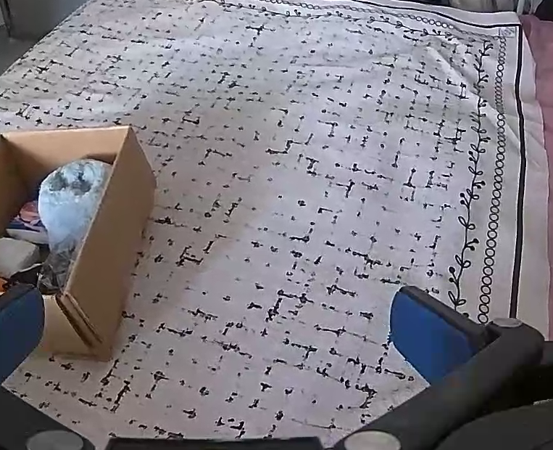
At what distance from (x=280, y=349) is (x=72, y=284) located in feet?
0.543

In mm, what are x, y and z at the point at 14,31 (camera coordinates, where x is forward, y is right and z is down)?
(1758, -974, -709)

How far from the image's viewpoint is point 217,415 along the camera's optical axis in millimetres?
379

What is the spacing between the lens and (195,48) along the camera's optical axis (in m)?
0.753

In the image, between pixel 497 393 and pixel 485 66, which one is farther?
pixel 485 66

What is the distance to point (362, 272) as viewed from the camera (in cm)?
47.4

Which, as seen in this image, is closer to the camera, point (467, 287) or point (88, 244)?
point (88, 244)

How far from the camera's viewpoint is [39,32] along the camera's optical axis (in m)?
1.741

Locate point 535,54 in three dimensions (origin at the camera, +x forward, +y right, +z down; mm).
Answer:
(709, 391, -237)

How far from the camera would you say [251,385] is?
39.5 cm

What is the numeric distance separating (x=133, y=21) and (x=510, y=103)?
593 mm

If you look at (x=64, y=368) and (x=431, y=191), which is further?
(x=431, y=191)

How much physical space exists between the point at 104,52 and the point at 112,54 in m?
0.018

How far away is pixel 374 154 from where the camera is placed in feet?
1.873

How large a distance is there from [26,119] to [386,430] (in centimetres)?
69.7

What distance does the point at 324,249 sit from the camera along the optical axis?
488 millimetres

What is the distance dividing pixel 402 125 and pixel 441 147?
53mm

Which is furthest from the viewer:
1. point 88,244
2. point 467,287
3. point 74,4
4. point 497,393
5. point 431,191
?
point 74,4

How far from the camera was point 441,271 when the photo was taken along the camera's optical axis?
1.538 feet

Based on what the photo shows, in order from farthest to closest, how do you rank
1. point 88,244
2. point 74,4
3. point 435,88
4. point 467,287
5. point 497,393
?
1. point 74,4
2. point 435,88
3. point 467,287
4. point 88,244
5. point 497,393

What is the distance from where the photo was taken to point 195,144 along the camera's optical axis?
595 mm

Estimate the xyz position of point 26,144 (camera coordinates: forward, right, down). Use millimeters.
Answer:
(495, -248, -76)

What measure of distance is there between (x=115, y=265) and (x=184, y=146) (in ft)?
0.682
